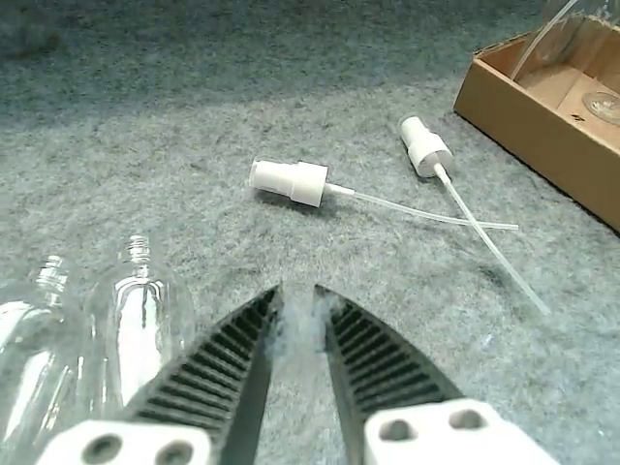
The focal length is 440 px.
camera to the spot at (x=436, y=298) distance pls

It's 0.221 meters away.

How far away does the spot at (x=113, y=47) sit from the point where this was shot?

Estimated at 0.315 meters.

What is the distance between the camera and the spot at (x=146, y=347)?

About 0.188 meters from the camera.

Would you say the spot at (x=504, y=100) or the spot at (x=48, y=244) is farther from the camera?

The more distant is the spot at (x=504, y=100).

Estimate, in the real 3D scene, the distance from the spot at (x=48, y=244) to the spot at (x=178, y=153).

It's about 0.086 meters.

